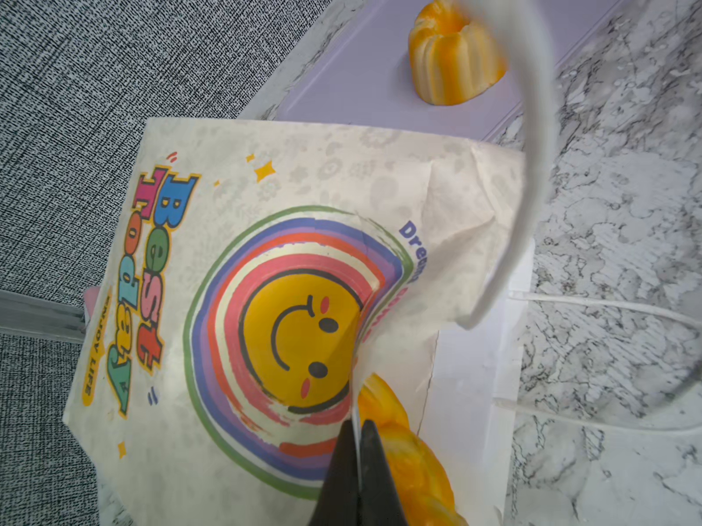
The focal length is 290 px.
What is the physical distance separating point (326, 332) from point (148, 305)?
0.357ft

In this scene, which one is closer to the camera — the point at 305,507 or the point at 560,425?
the point at 305,507

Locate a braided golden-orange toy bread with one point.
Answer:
(410,459)

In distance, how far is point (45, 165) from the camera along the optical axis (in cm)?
40.7

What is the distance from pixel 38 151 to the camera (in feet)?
1.30

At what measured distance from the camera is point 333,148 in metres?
0.15

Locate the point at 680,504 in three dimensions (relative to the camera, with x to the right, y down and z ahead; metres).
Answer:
(0.153, 0.105, 0.131)

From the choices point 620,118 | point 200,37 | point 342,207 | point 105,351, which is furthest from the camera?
point 200,37

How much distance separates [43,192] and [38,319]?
0.20 meters

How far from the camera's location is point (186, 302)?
147mm

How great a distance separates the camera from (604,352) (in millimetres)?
163

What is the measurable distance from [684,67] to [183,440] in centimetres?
36.3

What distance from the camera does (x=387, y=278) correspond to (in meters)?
0.12

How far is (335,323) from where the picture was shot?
12.2 centimetres

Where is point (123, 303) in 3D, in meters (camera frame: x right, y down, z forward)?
(-0.135, 0.023, 0.176)

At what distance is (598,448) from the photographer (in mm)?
150

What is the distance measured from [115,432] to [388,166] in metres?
0.19

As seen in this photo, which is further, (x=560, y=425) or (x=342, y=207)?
(x=560, y=425)
